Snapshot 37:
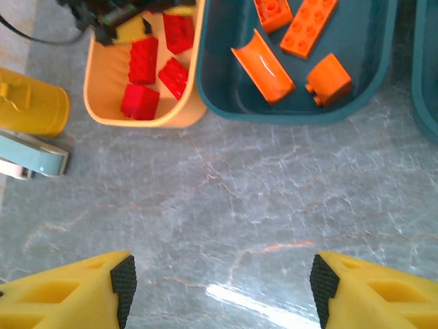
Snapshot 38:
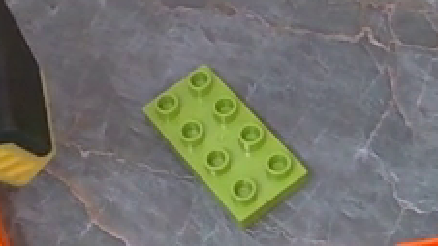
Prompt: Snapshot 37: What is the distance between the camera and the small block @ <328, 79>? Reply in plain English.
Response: Close to 24.2 centimeters.

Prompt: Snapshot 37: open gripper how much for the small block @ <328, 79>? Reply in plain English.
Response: About 3.3 centimeters, judging by the image.

